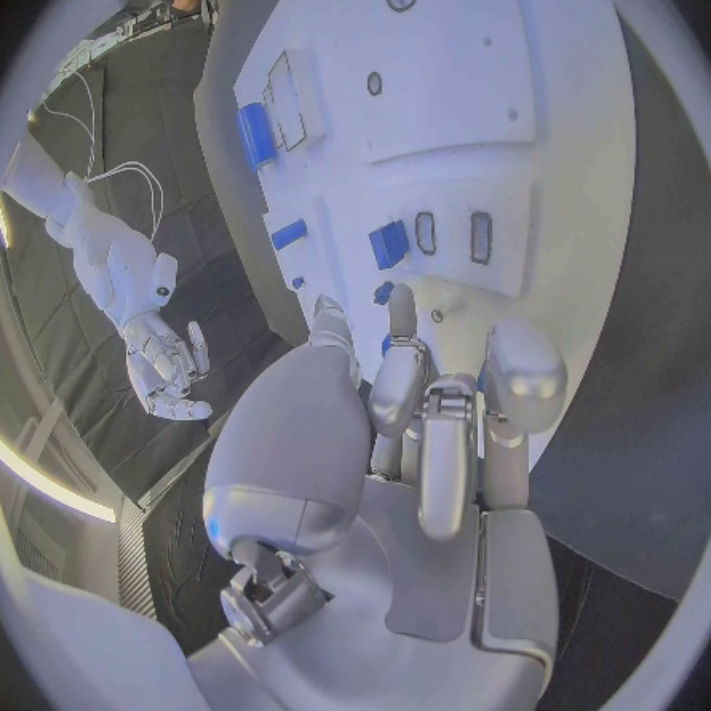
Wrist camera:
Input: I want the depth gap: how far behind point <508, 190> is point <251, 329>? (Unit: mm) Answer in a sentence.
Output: The offset in depth of point <251, 329> relative to point <508, 190> is 1171 millimeters.
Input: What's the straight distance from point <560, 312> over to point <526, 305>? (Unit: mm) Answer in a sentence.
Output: Measured point to point, point <560, 312> and point <526, 305> are 21 millimeters apart.
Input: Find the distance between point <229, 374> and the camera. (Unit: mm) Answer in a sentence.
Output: The z-distance from the camera to point <229, 374> is 1203 millimeters.
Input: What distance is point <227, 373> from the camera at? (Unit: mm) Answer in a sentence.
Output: Point <227, 373> sits 1192 millimeters from the camera.
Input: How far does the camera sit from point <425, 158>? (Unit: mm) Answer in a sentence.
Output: Point <425, 158> appears at a camera distance of 106 millimeters.
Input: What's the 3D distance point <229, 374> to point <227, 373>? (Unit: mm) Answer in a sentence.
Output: From point <229, 374> to point <227, 373> it is 14 millimeters.
